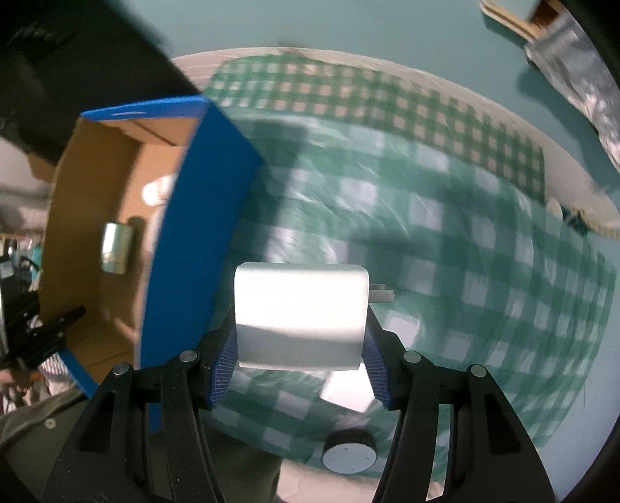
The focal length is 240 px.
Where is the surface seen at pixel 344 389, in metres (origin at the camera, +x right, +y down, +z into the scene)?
(0.038, 0.121, 0.181)

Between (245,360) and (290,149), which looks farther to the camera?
(290,149)

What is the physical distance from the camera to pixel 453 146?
1.626 ft

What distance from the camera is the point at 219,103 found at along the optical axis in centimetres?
62.1

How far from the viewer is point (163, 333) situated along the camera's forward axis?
0.505ft

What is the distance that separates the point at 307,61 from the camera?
21.80 inches

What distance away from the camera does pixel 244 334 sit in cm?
10.2

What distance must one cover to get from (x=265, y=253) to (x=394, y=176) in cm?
14.2

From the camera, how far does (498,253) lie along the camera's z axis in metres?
0.182

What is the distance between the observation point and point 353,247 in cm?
21.1

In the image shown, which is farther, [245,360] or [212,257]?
[212,257]

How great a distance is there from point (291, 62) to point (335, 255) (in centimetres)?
68.0

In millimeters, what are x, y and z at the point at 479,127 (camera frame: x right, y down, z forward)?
(507, -346, 466)

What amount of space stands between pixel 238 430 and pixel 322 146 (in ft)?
1.101

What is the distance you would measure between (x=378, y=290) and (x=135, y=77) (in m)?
0.984

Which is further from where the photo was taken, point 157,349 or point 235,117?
point 235,117

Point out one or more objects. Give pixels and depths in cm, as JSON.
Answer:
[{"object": "cardboard box", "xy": [186, 232], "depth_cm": 15.6}, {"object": "white charger", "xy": [300, 313], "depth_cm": 9.8}, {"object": "round black-and-white disc", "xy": [348, 452], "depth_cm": 17.4}, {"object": "green checked cloth", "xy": [445, 240], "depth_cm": 19.5}]

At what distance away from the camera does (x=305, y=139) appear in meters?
0.222
